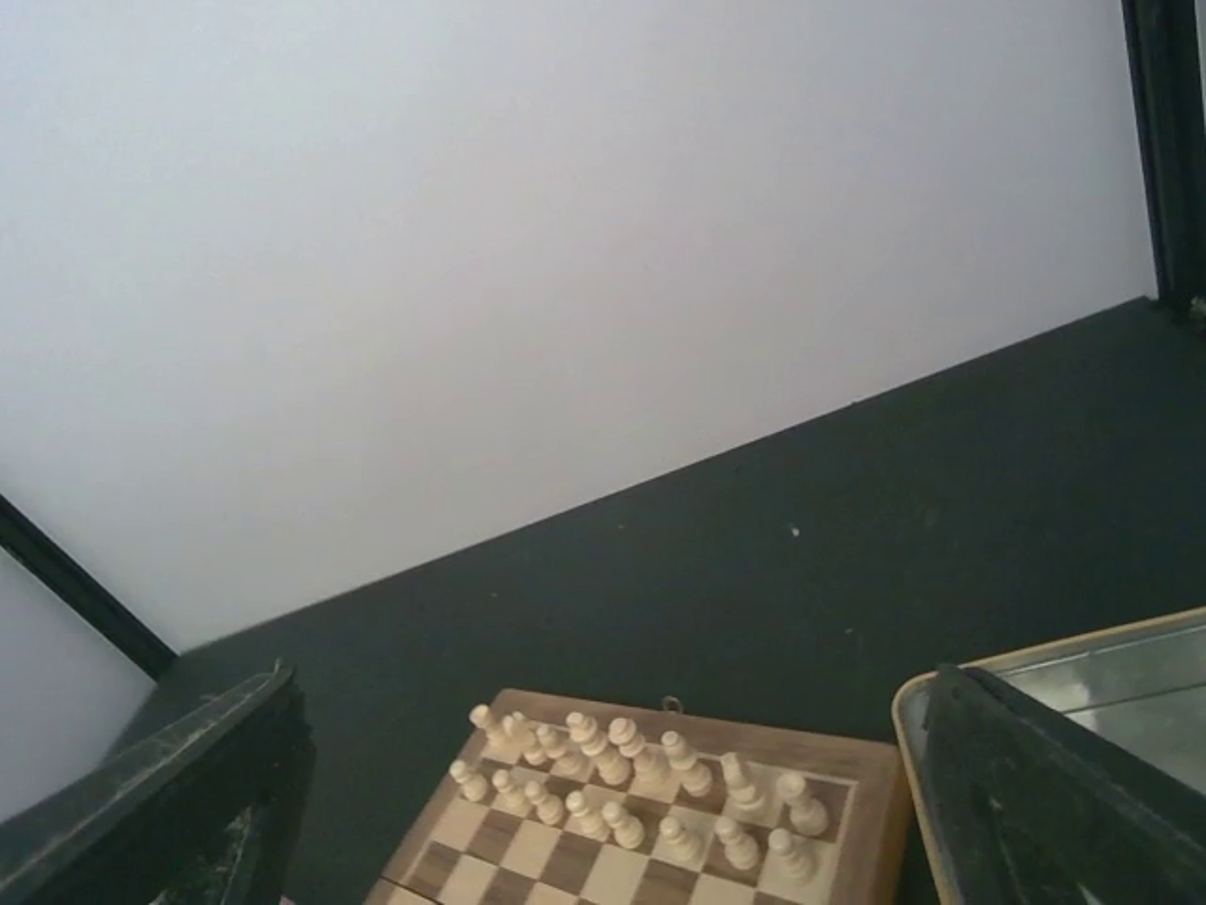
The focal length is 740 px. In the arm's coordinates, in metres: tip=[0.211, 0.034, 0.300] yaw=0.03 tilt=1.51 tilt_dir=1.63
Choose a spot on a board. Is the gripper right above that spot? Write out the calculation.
Board: at (641, 830)
Where the gripper would land: below the image
Error right in the image ≈ -0.116 m
Error up in the image ≈ 0.173 m
Image right, in the arm's axes = (cos(yaw), sin(yaw)) = (cos(0.03), sin(0.03)) = (1.000, 0.030)
Image up, in the arm's axes = (-sin(yaw), cos(yaw)) = (-0.030, 1.000)
Move = error right · image right + error up · image up = -0.116 · (1.000, 0.030) + 0.173 · (-0.030, 1.000) = (-0.121, 0.170) m
Target = tip + move = (0.211, 0.034) + (-0.121, 0.170) = (0.090, 0.204) m
Length of the move = √((-0.121)² + 0.170²) = 0.209 m
Lined up (within 0.02 m)? 0.209 ≥ 0.02, so no
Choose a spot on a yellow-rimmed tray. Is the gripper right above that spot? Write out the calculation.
Yellow-rimmed tray: at (1056, 689)
Where the gripper would land: below the image
Error right in the image ≈ 0.103 m
Error up in the image ≈ 0.183 m
Image right, in the arm's axes = (cos(yaw), sin(yaw)) = (cos(0.03), sin(0.03)) = (1.000, 0.030)
Image up, in the arm's axes = (-sin(yaw), cos(yaw)) = (-0.030, 1.000)
Move = error right · image right + error up · image up = 0.103 · (1.000, 0.030) + 0.183 · (-0.030, 1.000) = (0.098, 0.186) m
Target = tip + move = (0.211, 0.034) + (0.098, 0.186) = (0.309, 0.220) m
Length of the move = √(0.098² + 0.186²) = 0.210 m
Lined up (within 0.02 m)? 0.210 ≥ 0.02, so no
